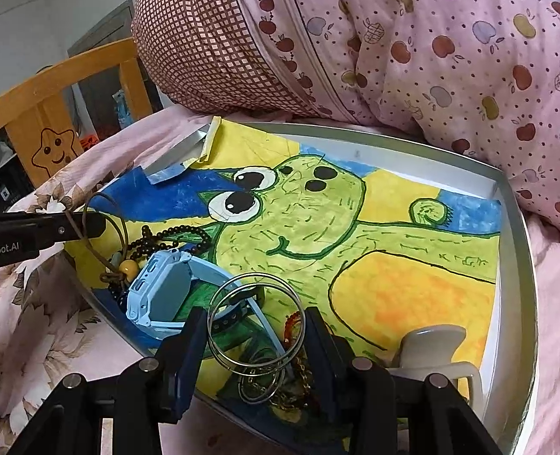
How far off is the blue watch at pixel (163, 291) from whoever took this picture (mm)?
~141 millimetres

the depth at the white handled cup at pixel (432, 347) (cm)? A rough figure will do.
~9 centimetres

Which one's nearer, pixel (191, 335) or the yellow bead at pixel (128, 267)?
pixel (191, 335)

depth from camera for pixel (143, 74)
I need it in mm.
~451 millimetres

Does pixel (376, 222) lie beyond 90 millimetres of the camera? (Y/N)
Y

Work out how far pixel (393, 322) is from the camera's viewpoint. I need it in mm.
~142 millimetres

